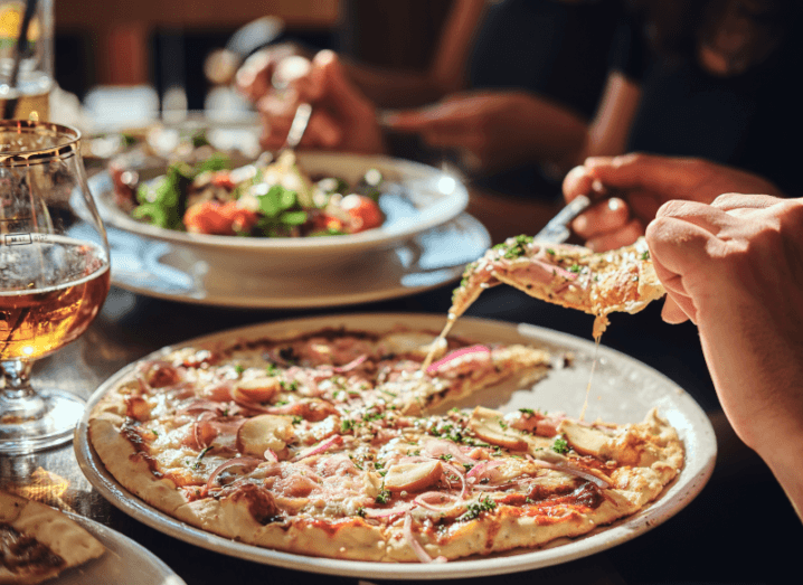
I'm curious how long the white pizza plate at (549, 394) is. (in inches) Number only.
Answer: 12.4
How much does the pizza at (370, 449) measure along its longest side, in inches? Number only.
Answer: 11.3
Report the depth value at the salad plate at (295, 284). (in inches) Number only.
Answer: 28.9
